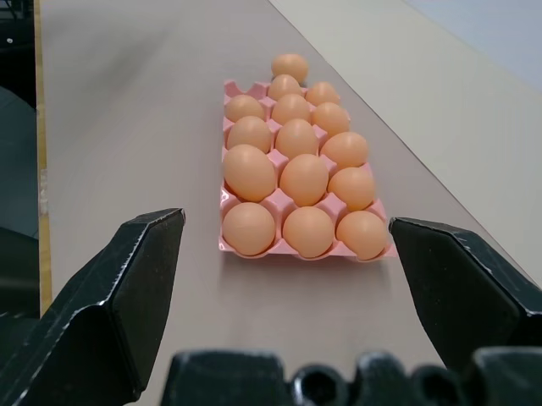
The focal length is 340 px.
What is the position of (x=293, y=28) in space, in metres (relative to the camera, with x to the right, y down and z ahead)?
(0.044, -0.304, 0.587)

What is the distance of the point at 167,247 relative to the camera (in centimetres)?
8.5

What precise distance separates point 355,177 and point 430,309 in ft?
0.685

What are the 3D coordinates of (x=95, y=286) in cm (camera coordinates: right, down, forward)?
(-3.1, 1.5, 5.9)

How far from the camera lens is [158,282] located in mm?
78

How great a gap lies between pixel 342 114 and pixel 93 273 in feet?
1.059

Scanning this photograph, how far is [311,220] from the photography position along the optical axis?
245mm

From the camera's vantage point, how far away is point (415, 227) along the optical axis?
3.53 inches

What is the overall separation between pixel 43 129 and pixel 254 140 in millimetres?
208

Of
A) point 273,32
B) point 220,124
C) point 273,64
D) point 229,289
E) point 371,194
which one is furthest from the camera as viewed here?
point 273,32

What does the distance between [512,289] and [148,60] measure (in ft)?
1.537

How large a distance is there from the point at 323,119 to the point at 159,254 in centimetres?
29.0

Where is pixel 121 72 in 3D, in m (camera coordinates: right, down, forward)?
(-0.179, -0.158, 0.407)

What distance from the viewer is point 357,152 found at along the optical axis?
0.310 metres

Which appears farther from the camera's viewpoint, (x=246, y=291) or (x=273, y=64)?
(x=273, y=64)

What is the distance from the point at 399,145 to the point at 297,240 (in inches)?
8.76

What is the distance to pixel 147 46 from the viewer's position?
458 millimetres

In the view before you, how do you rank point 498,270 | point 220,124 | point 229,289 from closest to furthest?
1. point 498,270
2. point 229,289
3. point 220,124

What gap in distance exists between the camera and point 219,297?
23.5 centimetres

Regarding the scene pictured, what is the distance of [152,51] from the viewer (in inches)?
17.75

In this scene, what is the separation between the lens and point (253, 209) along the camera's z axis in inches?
9.60

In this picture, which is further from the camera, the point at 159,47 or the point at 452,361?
the point at 159,47

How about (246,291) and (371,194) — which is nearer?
(246,291)
